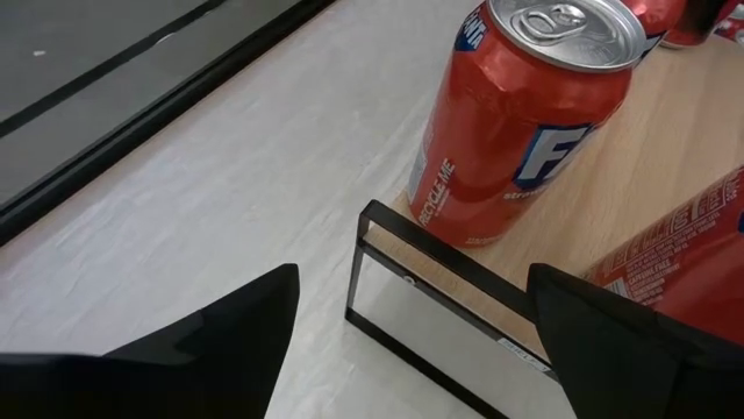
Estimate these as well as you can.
1. Which way should I push the can at (546, 54) to get it farther from the red canned beverage at (691, 35): right or left, from the camera's view?
Left.
2. Suppose the picture is reflected across a vertical line. Would the red canned beverage at (691, 35) then sit to the right or left of the can at (546, 54)?
Left.
3. If a grayscale depth render shows close things white and distant things black, which would be blacker, the red canned beverage at (691, 35) or the can at (546, 54)?
The red canned beverage.
